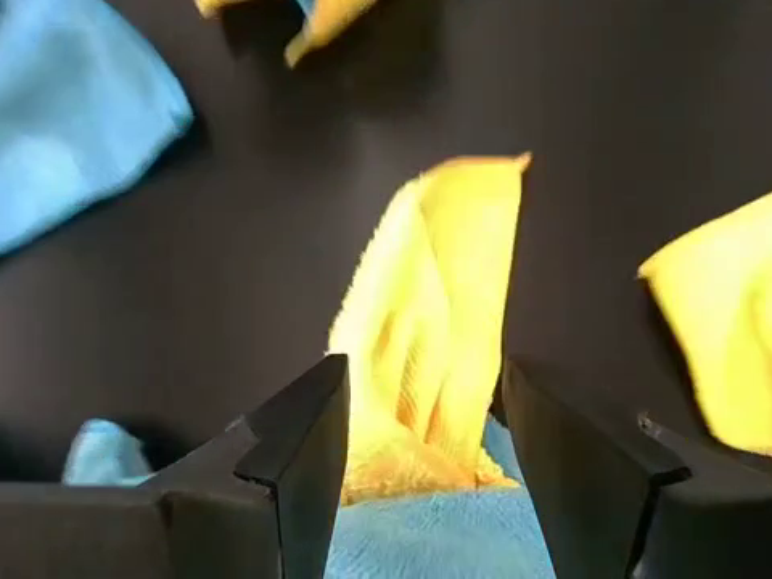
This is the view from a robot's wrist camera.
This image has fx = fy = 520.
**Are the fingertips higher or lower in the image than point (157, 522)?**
higher

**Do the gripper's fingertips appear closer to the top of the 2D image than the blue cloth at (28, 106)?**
no

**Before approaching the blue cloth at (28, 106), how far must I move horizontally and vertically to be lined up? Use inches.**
7.4 left; 2.2 up

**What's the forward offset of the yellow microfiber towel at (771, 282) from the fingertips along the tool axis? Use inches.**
3.1

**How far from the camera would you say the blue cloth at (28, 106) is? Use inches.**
10.1

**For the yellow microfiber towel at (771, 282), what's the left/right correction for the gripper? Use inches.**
5.0 right

